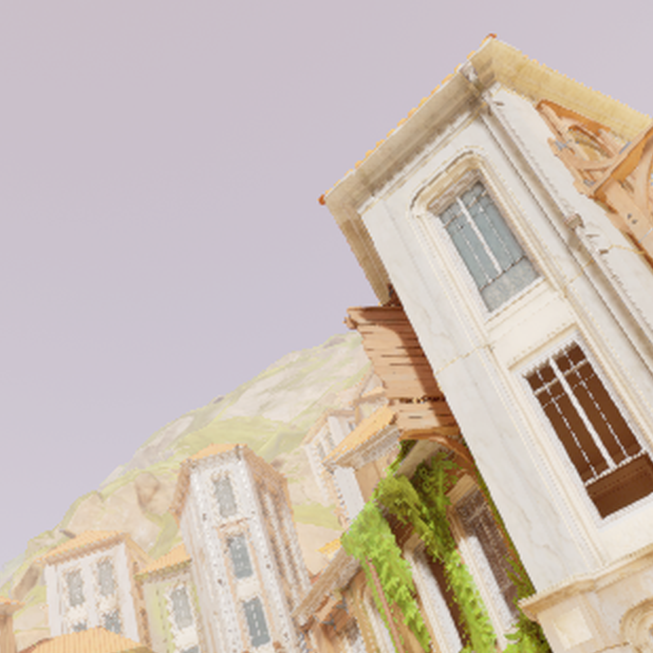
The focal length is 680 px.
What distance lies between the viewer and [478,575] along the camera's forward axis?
520 inches

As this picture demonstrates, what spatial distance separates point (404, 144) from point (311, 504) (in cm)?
5729

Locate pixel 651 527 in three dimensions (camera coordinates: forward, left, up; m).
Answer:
(8.38, -4.25, -2.63)

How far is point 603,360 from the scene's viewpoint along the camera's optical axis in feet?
31.2

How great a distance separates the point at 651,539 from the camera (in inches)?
328

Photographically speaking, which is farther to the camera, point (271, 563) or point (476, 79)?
point (271, 563)

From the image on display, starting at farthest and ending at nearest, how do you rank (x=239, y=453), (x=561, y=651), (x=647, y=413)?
(x=239, y=453), (x=647, y=413), (x=561, y=651)

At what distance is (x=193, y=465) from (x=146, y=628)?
53.5 ft

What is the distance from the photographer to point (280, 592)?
115ft

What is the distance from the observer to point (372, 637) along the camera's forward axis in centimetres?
1712

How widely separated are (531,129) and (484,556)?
8139mm

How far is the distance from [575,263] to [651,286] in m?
1.16

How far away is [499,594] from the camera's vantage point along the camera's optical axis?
1290 cm

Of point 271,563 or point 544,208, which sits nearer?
point 544,208

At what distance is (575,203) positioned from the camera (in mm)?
10405

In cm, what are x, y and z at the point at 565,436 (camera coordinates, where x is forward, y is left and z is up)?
(1459, -530, -249)

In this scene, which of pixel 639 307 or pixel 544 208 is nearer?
pixel 639 307

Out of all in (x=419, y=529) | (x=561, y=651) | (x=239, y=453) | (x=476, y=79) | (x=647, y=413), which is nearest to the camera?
(x=561, y=651)

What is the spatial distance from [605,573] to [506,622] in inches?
199

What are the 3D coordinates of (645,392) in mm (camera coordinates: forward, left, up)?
(8829, -4256, -910)

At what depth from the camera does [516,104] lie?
12.0 meters

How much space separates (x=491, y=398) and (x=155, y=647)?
3570 cm

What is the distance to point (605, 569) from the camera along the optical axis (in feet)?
27.0
